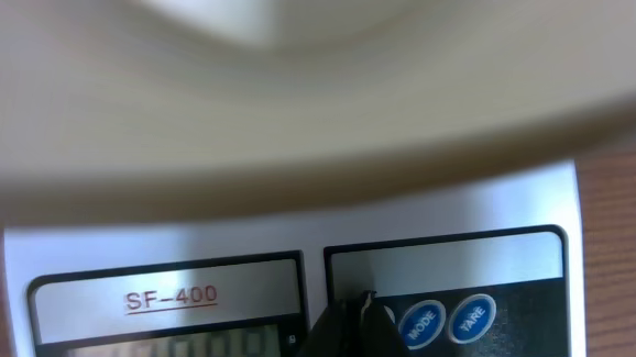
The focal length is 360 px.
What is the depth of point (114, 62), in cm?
9.5
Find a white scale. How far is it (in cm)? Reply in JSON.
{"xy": [165, 309], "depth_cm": 9.2}
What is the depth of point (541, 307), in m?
0.101
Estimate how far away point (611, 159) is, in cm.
12.7
